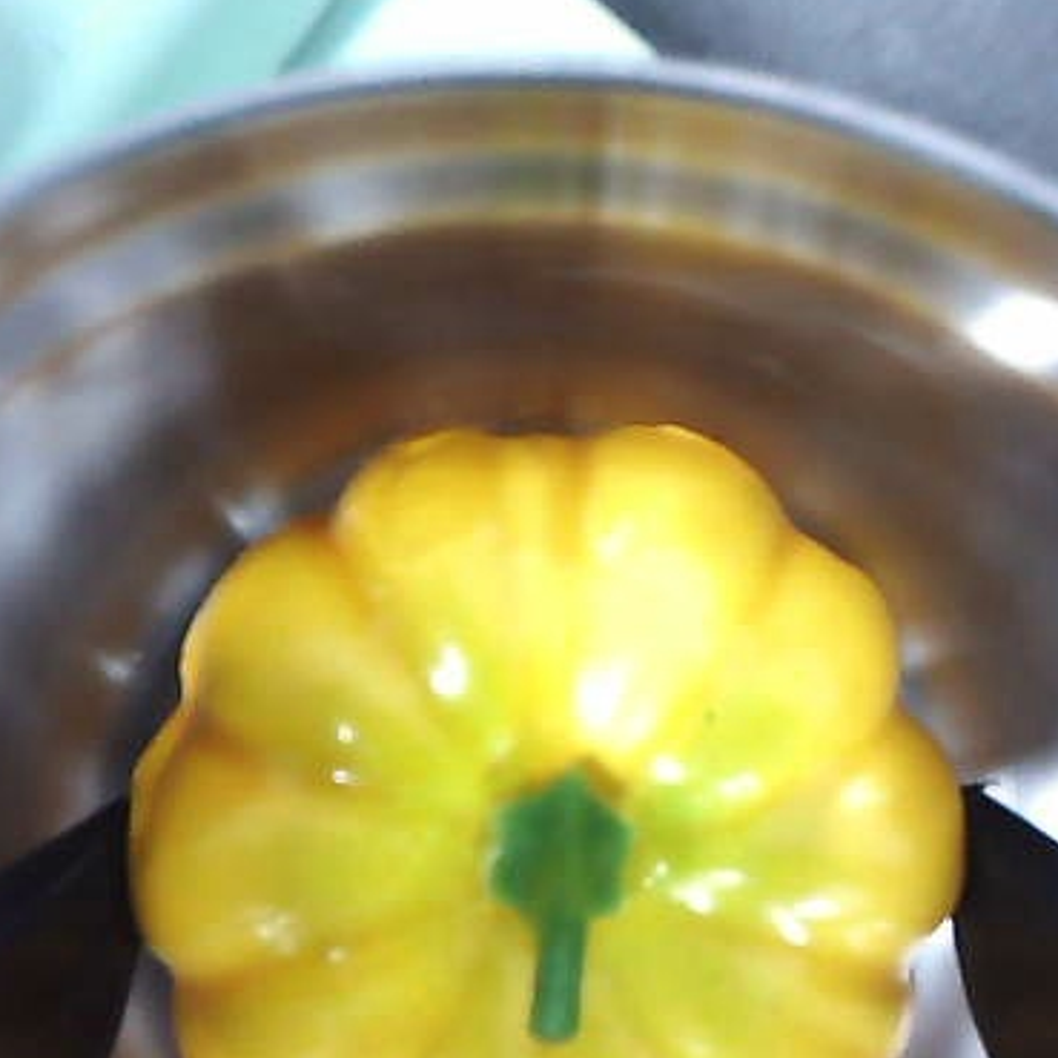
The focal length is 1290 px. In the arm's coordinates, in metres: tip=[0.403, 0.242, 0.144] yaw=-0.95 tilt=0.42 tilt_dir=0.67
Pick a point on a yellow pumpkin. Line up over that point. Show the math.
Yellow pumpkin: pixel (549, 795)
Where the gripper would land: (552, 839)
Error right in the image ≈ -0.001 m
Error up in the image ≈ 0.008 m
Image right, in the arm's axes = (cos(yaw), sin(yaw)) = (cos(-0.95), sin(-0.95)) = (0.582, -0.813)
Image up, in the arm's axes = (-sin(yaw), cos(yaw)) = (0.813, 0.582)
Move = error right × image right + error up × image up = -0.001 × (0.582, -0.813) + 0.008 × (0.813, 0.582) = (0.006, 0.005) m
Goal = tip + move = (0.403, 0.242) + (0.006, 0.005) = (0.409, 0.247) m
Length of the move = √(0.006² + 0.005²) = 0.008 m
Lined up to begin with (within 0.02 m)? 0.008 < 0.02, so yes
